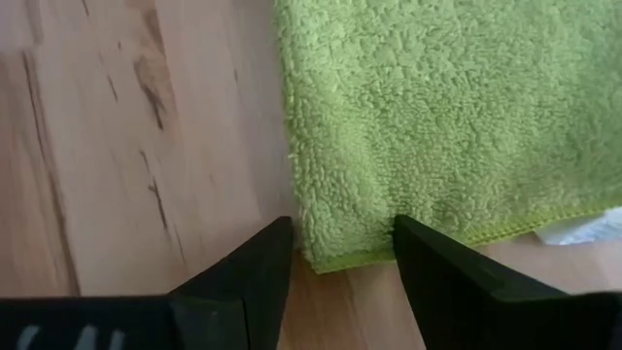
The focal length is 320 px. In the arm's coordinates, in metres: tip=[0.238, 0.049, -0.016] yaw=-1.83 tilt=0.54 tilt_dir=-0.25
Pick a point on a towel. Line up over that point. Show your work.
Towel: pixel (454, 93)
Spot straight below the gripper: (346, 228)
Offset right in the image ≈ 0.041 m
Offset up in the image ≈ 0.049 m
Image right, in the arm's axes = (cos(yaw), sin(yaw)) = (cos(-1.83), sin(-1.83)) = (-0.256, -0.967)
Image up, in the arm's axes = (-sin(yaw), cos(yaw)) = (0.967, -0.256)
Move = offset right × image right + offset up × image up = 0.041 × (-0.256, -0.967) + 0.049 × (0.967, -0.256) = (0.037, -0.052) m
Target = tip + move = (0.238, 0.049) + (0.037, -0.052) = (0.275, -0.003) m
Length of the move = √(0.037² + (-0.052)²) = 0.064 m
Lined up to begin with (within 0.02 m)? 0.064 ≥ 0.02, so no
